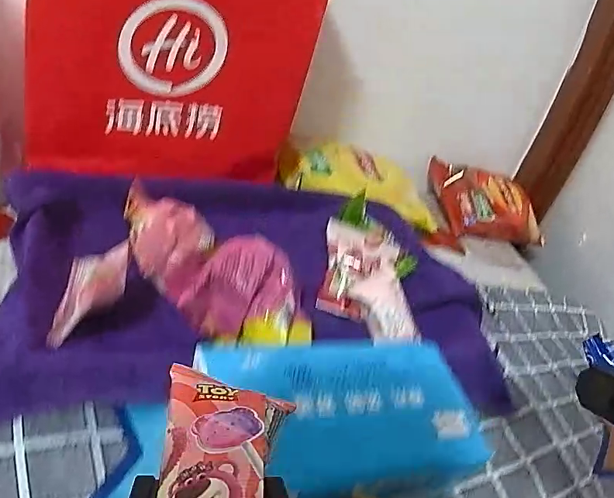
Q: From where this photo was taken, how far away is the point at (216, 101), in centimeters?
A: Estimated at 38.5 cm.
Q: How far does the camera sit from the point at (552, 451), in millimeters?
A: The camera is 331 mm from the point at (552, 451).
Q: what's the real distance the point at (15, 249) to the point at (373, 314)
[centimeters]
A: It comes to 26.3 cm.
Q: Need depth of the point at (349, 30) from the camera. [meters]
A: Its depth is about 0.497 m.
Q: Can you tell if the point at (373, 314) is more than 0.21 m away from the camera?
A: Yes
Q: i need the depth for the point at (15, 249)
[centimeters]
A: Estimated at 29.4 cm.
